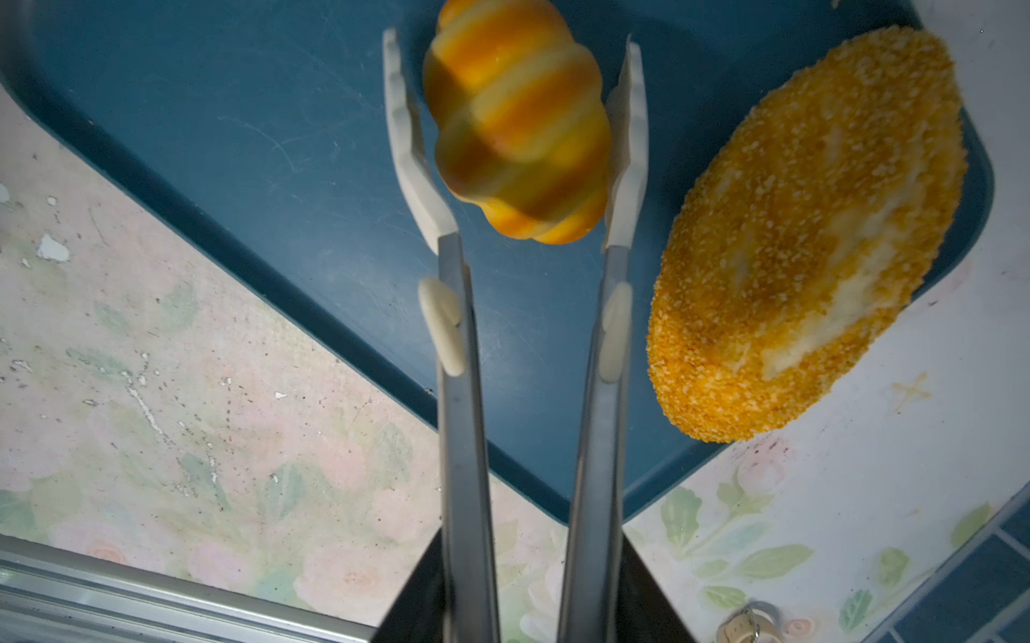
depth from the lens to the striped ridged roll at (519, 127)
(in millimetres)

112

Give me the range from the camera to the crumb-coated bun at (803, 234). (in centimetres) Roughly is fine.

12

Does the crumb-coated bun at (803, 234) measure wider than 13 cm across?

No.

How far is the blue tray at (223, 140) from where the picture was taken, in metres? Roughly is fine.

0.16

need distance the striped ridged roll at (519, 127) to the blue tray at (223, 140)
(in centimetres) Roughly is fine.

15

